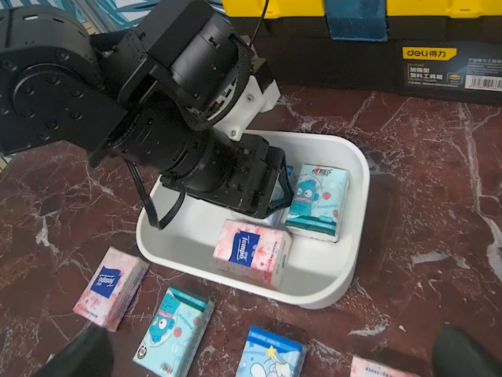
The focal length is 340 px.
- With an aperture of 1 inch, is the gripper too narrow for the teal pack at (315, 200)?
- Yep.
- As seen in the frame, should the storage box at (317, 296) be carried up or down to reach the teal pack at (315, 200)?
- Up.
